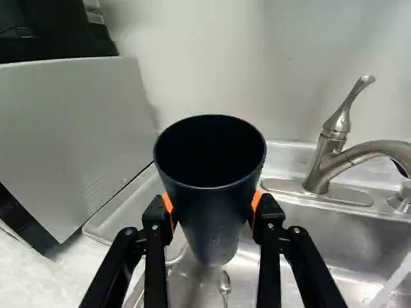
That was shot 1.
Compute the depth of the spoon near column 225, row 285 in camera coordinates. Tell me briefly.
Maybe 40.7 centimeters.

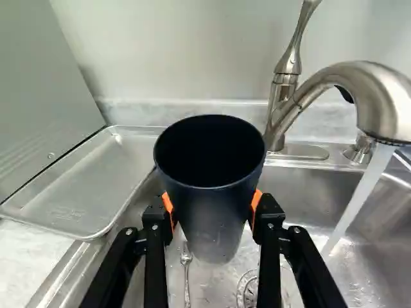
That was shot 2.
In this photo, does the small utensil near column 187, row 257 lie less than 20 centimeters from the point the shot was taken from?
no

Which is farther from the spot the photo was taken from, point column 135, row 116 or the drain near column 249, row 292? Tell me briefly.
Probably point column 135, row 116.

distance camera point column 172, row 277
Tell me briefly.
36.2 centimeters from the camera.

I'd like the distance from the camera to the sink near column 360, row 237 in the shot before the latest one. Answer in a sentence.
It's 35.8 centimeters away.

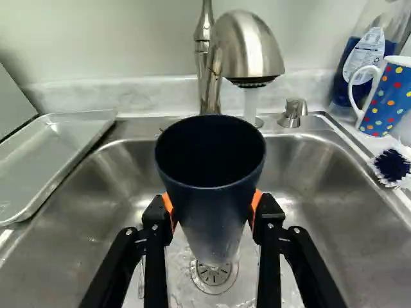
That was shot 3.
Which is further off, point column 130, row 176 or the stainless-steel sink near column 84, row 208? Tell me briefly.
Looks like point column 130, row 176.

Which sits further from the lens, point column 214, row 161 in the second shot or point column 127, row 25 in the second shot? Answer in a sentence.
That would be point column 127, row 25 in the second shot.

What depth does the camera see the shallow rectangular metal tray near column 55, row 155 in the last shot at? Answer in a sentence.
Its depth is about 33.3 centimeters.

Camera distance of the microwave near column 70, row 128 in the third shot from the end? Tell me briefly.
Somewhere near 27.3 centimeters.

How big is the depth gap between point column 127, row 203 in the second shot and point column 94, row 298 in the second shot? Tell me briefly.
Around 17.5 centimeters deeper.

